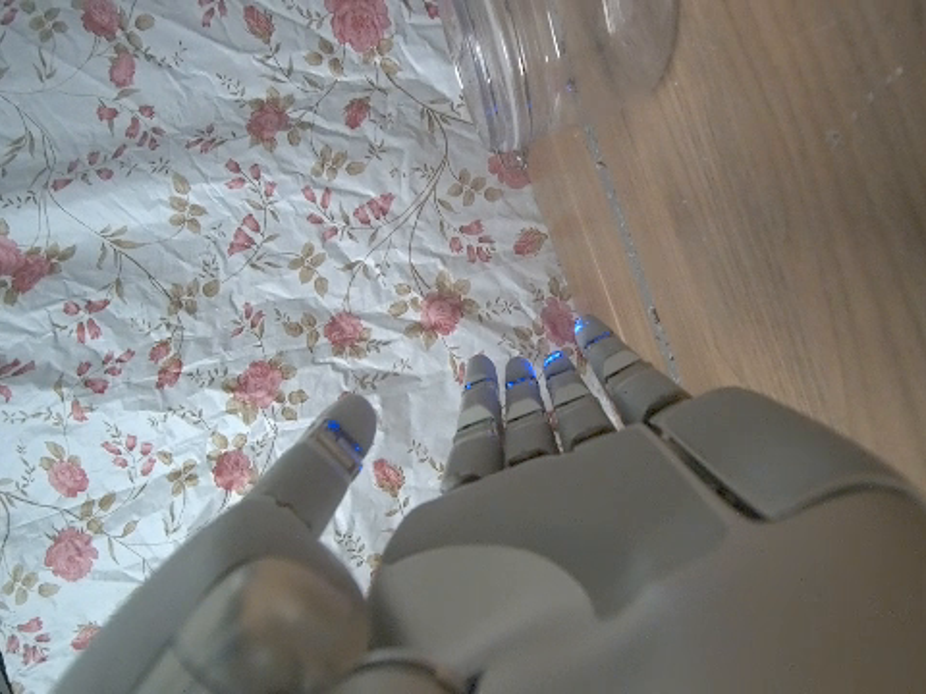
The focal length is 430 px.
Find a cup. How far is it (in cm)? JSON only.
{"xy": [560, 56], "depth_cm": 17.8}
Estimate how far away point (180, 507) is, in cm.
53.0
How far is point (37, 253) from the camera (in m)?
0.560
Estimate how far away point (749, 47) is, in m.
0.152
